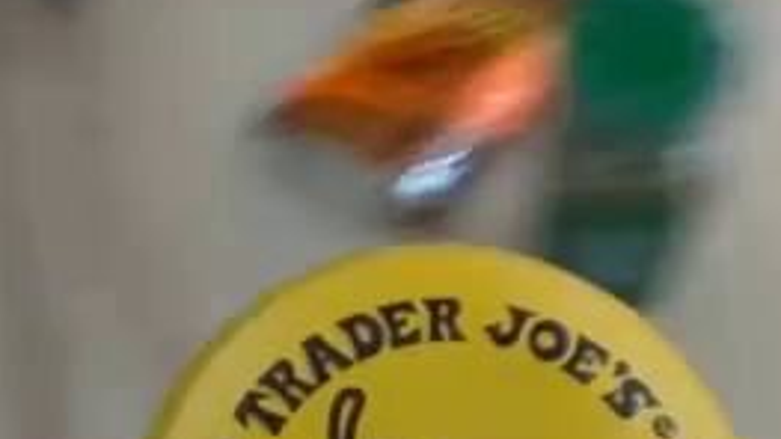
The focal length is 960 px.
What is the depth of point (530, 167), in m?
0.34
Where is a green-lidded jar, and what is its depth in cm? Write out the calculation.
Location: (645, 60)
Edge pixels: (561, 127), (696, 146)
Size in pixels = √((696 − 561)² + (146 − 127)²) = 136 px
Actual size ≈ 3.1 cm
Distance = focal length × actual size ÷ size in pixels = 960 × 3.1 ÷ 136 = 21.9 cm
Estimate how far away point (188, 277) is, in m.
0.51
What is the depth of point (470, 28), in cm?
35.3
